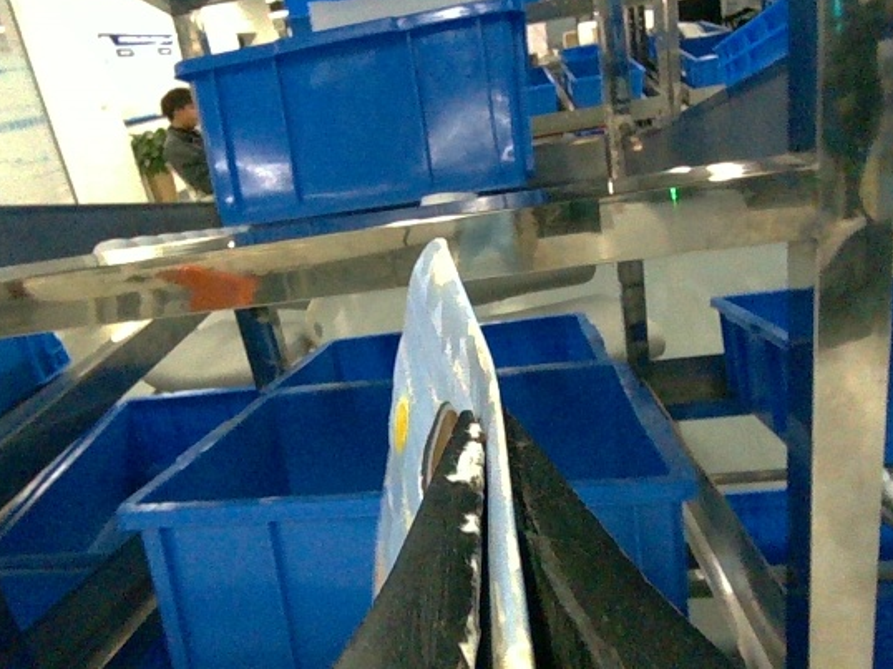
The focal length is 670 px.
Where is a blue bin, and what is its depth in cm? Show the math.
Pixel: (294, 105)
Endpoints: (206, 147), (525, 89)
Apparent span = sqrt((525 - 206)^2 + (147 - 89)^2) = 324 px
Actual span: about 33.6 cm
Depth = focal length * actual span / apparent span = 670 * 33.6 / 324 = 69.5 cm
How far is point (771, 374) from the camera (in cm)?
89.3
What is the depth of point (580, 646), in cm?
6.3
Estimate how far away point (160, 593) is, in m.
0.571
